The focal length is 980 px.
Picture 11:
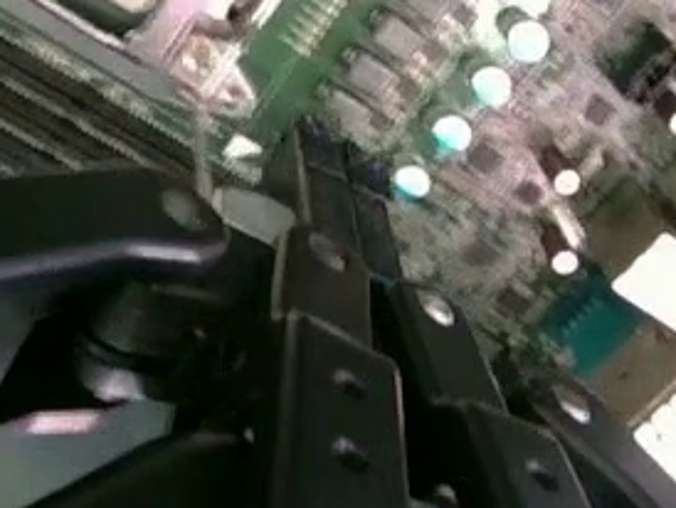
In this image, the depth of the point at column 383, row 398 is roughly 9.4 centimetres.
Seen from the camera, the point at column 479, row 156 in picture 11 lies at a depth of 23.7 centimetres.
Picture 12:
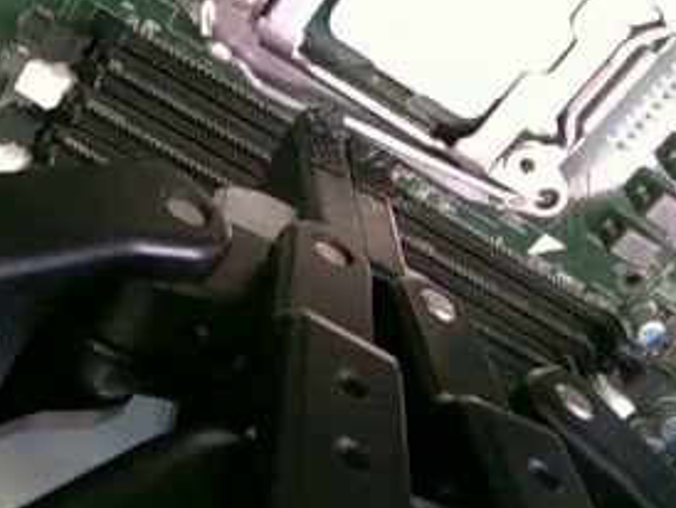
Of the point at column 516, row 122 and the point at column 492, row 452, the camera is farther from the point at column 516, row 122.
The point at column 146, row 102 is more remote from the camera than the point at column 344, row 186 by 5.6 centimetres.
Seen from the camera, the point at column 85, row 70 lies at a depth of 18.8 centimetres.
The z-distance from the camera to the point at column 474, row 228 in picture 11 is 24.7 centimetres.
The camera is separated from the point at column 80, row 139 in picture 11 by 22.6 centimetres.
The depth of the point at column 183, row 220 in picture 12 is 11.0 centimetres.
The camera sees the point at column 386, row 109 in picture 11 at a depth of 22.8 centimetres.
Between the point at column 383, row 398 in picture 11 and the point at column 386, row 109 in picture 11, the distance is 14.2 centimetres.
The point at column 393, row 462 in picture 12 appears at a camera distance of 8.5 centimetres.
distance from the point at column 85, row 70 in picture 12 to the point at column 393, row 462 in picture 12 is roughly 12.8 centimetres
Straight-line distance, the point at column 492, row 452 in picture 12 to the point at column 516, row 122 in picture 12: 12.0 centimetres.
